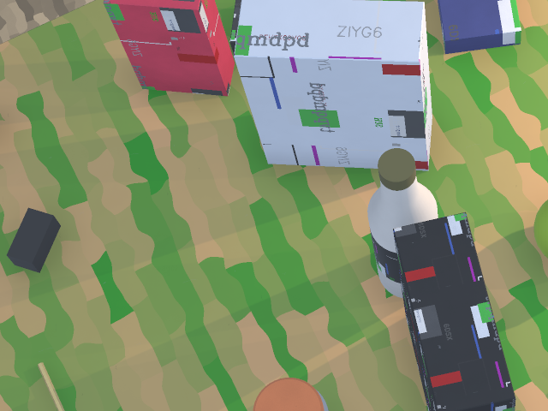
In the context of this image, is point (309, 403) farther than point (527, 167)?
No

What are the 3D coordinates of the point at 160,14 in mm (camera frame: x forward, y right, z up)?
(1311, -105, 176)

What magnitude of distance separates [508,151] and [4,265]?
50.6 centimetres

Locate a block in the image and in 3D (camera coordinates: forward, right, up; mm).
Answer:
(33,240), at (1378, -233, -34)

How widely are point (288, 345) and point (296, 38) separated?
29.8 centimetres

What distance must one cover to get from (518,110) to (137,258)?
40.1 centimetres

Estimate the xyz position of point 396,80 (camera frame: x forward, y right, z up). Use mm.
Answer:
(1218, 105, 108)

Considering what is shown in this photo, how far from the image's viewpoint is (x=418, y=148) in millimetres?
1337

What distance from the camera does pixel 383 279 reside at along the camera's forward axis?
1319mm

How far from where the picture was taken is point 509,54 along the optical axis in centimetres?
142.0

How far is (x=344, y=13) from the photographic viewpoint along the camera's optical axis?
121.3cm

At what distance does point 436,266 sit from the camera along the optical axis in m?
1.11

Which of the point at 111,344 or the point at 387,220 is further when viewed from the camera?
the point at 111,344

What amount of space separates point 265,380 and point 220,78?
1.005 ft

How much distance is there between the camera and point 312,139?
1345 mm

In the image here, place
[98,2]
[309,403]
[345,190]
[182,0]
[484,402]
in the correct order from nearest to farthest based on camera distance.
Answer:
1. [484,402]
2. [309,403]
3. [182,0]
4. [345,190]
5. [98,2]

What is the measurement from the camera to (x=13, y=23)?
2.51 m

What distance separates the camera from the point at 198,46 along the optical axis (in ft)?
4.45
